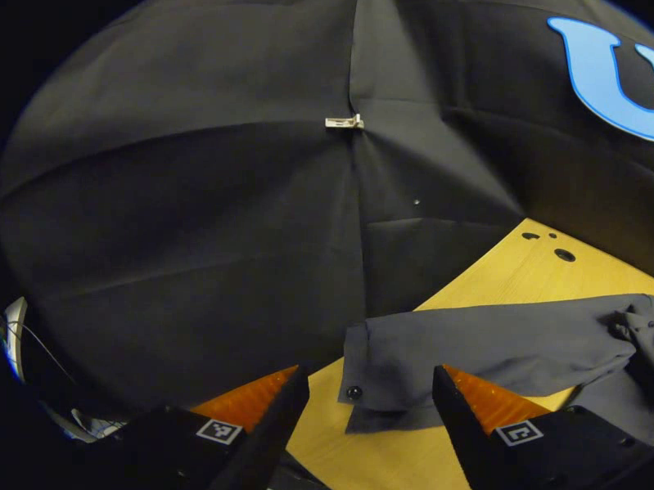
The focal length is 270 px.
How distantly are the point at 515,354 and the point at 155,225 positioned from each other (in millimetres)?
623

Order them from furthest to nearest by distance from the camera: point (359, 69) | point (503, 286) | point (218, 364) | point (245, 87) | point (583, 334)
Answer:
point (218, 364) > point (359, 69) > point (245, 87) > point (503, 286) > point (583, 334)

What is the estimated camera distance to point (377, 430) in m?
0.178

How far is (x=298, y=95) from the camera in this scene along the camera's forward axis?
0.468 meters

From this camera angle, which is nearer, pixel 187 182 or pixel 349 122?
pixel 187 182

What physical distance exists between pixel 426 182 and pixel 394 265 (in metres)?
0.261

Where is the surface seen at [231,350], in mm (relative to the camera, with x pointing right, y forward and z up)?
(-247, 572, -287)

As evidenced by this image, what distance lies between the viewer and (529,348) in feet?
0.735

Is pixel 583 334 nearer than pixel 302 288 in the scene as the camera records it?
Yes

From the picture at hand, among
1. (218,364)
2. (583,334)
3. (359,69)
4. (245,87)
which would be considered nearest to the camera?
(583,334)

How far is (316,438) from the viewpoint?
0.581 feet

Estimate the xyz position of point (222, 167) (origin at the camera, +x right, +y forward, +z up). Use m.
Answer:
(-0.208, 0.462, 0.169)

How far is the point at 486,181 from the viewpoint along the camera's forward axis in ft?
1.812

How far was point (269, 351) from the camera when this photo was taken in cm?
61.9

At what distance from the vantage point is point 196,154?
16.99 inches

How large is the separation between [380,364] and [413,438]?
95mm

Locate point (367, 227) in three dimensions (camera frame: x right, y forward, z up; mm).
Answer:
(97, 633, 50)

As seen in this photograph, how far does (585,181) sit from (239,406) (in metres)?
0.683

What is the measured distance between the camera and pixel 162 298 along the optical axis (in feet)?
1.549

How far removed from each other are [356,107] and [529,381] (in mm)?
653

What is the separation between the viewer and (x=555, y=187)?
0.423 meters

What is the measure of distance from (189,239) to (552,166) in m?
0.791
